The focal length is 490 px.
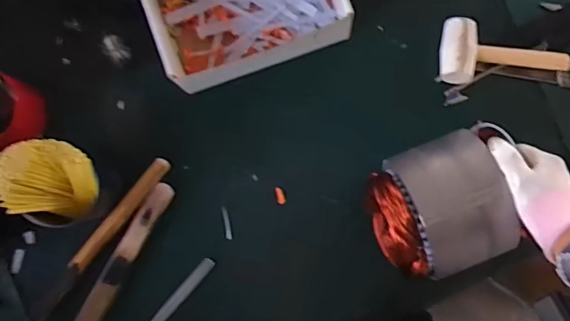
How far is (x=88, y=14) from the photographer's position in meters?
0.687

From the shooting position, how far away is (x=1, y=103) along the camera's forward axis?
759 mm

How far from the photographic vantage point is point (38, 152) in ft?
1.976

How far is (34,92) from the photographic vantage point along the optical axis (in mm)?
678

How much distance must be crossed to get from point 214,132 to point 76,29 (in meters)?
0.241

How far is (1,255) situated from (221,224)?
29.5 centimetres

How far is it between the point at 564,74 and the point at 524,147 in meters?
0.202

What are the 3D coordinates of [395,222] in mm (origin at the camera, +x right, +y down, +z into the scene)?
(122, 68, 523)

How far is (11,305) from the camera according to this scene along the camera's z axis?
2.260 ft

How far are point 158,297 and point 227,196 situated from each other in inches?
6.46

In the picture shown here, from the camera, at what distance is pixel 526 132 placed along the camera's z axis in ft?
2.217

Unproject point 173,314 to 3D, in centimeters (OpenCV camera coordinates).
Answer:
(-14.9, 20.8, 66.6)

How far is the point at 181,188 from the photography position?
2.241 ft

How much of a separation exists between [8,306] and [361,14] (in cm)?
62.5

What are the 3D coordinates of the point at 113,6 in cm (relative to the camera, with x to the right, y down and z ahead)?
(-22.2, -20.1, 67.0)

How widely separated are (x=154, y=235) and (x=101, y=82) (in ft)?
0.712

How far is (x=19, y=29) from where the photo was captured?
0.666 meters

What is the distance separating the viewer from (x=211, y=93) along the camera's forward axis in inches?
26.48
